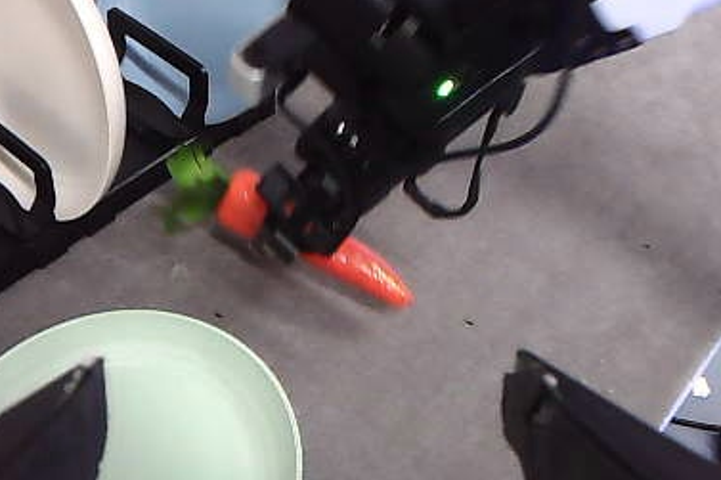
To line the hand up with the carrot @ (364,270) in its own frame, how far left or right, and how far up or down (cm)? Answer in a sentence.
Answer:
To line the gripper up with the carrot @ (364,270) in its own frame, it should move 3.6 cm right and 16.3 cm down.
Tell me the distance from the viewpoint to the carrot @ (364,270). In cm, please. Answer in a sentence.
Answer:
The picture puts the carrot @ (364,270) at a depth of 56.3 cm.
